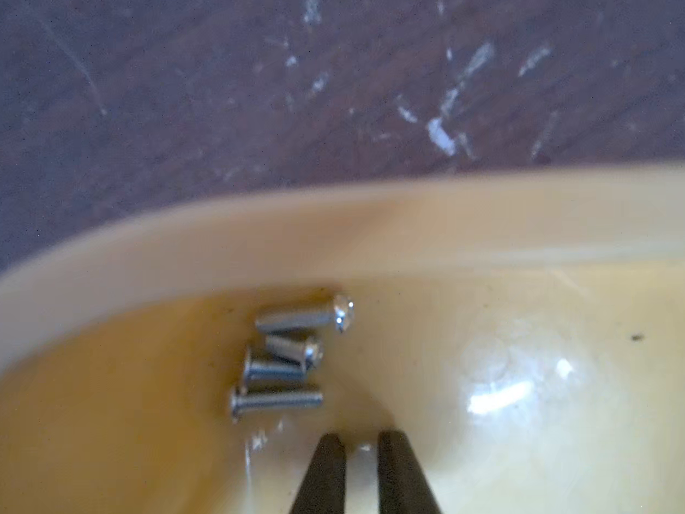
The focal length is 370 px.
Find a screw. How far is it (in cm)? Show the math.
Location: (335, 312)
Opposite edges: (259, 314), (352, 313)
Size in pixels = sqrt((352 - 259)^2 + (314 - 313)^2) = 93 px
Real size ≈ 2.3 cm
Depth = focal length * real size / size in pixels = 370 * 2.3 / 93 = 9.2 cm
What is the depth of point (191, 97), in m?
0.087
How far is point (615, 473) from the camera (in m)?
0.096
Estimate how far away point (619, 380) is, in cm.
9.2
